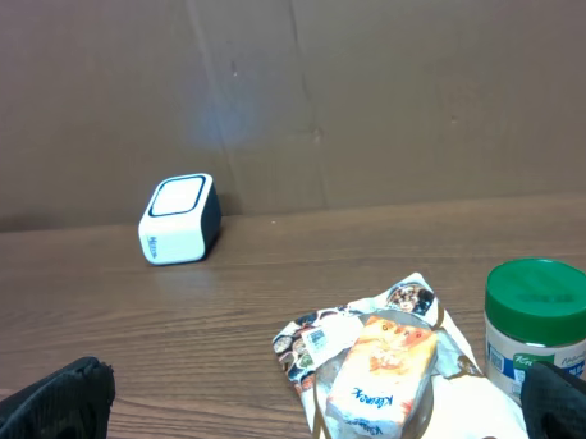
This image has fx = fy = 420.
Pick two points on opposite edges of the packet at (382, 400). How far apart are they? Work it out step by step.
Actual size: about 12.4 cm
Opposite edges: (310, 428), (475, 365)
Size in the image = sqrt((475 - 310)^2 + (428 - 365)^2) = 177 px
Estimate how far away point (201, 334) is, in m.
0.419
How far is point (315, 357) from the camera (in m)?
0.321
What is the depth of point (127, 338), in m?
0.434
